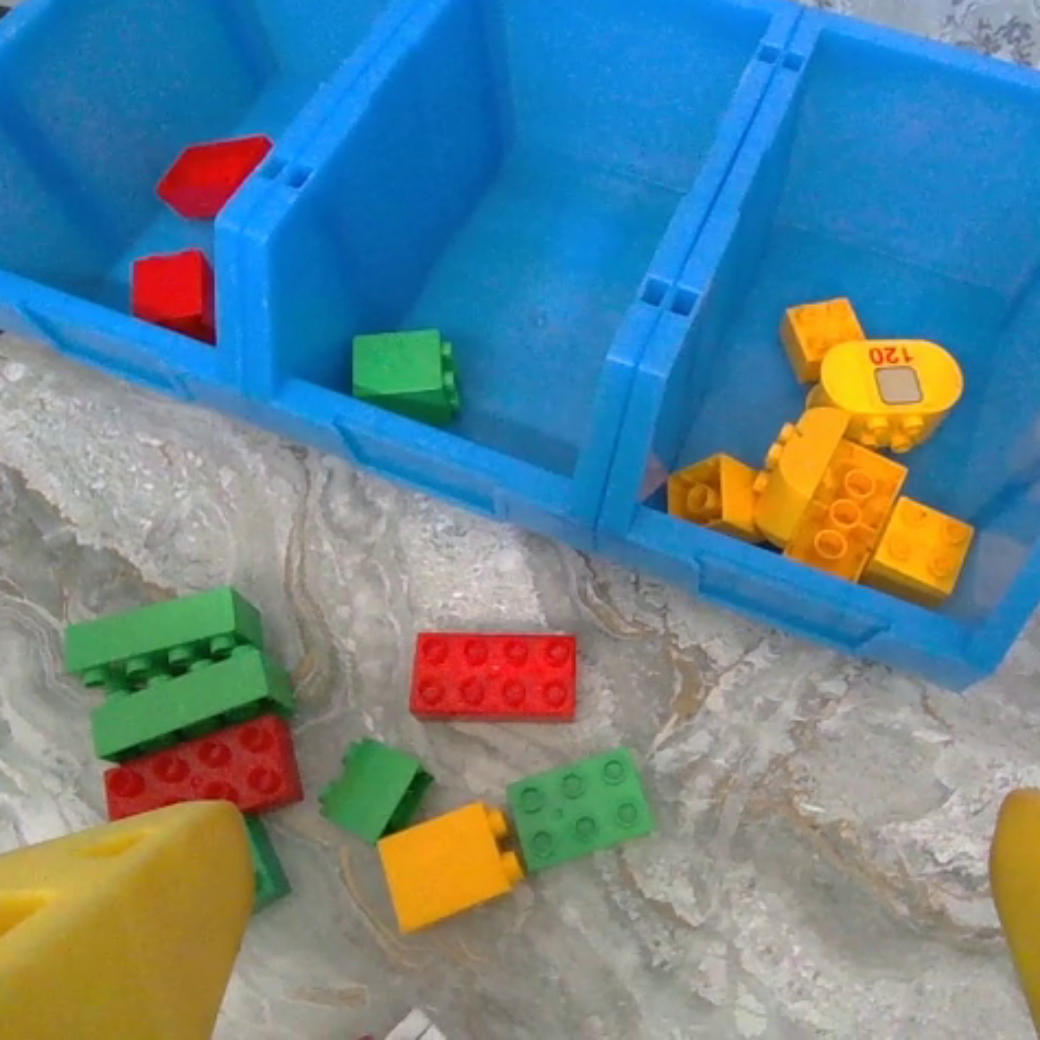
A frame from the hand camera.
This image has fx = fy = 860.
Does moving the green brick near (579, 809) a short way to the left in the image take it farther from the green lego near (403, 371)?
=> No.
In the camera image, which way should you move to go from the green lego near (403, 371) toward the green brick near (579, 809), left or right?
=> Right.
